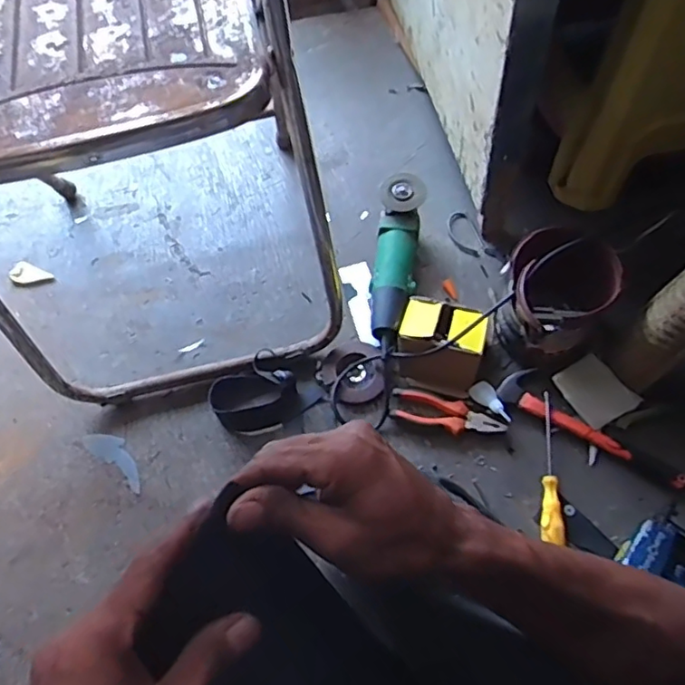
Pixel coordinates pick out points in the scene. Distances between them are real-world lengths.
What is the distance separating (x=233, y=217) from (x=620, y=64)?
63.0 centimetres

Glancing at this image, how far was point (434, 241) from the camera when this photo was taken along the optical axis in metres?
0.98

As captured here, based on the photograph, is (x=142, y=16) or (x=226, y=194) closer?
(x=142, y=16)

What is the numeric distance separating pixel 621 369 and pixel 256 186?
66.4 cm

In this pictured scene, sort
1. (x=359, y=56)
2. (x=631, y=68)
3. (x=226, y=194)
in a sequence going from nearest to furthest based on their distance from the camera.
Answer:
(x=631, y=68)
(x=226, y=194)
(x=359, y=56)

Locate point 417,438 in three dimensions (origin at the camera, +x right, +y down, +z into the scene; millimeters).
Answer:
(105, 135, 833)

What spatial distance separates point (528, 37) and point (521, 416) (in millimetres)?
477

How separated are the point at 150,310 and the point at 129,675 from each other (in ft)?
2.48

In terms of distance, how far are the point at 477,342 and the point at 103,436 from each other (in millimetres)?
552

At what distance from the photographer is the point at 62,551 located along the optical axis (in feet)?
2.62

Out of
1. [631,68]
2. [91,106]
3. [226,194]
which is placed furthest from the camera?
[226,194]

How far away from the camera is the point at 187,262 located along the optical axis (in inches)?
39.02

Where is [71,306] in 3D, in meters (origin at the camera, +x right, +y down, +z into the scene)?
(-0.444, -0.059, 0.971)

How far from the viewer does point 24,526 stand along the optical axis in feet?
2.67

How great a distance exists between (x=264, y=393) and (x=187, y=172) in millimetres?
473

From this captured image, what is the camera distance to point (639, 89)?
0.82 metres

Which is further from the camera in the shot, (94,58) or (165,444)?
(165,444)

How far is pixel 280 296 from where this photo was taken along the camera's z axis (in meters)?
0.95

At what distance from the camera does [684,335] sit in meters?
0.71

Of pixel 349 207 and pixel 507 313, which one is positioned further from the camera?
pixel 349 207

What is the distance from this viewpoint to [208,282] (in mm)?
969

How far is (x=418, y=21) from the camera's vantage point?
100.9cm

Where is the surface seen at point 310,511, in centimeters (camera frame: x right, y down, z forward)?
(-1.7, 8.9, 31.4)
